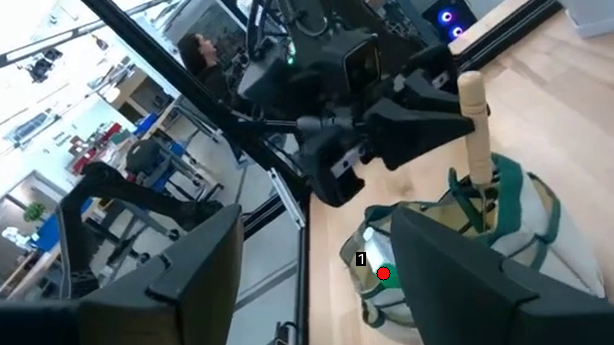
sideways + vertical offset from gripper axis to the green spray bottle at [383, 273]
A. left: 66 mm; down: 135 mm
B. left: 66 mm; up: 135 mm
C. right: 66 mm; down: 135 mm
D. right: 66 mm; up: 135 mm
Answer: C
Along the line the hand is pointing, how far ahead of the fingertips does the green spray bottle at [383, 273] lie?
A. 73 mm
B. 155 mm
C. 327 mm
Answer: B
